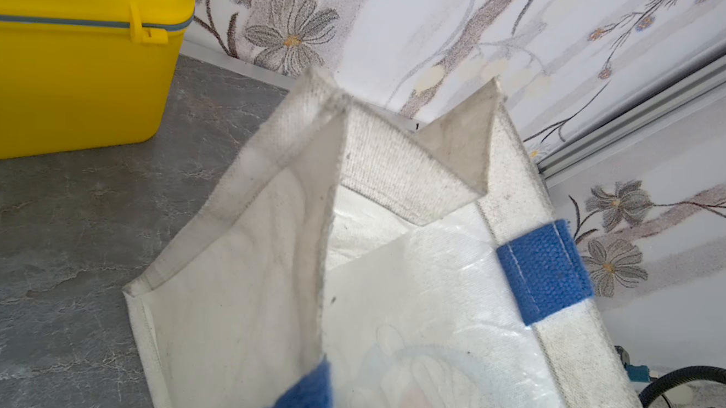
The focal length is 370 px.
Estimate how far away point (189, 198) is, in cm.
30.1
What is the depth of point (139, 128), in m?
0.27
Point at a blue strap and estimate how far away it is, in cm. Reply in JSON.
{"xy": [547, 273], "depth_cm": 16.0}
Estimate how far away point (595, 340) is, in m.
0.16
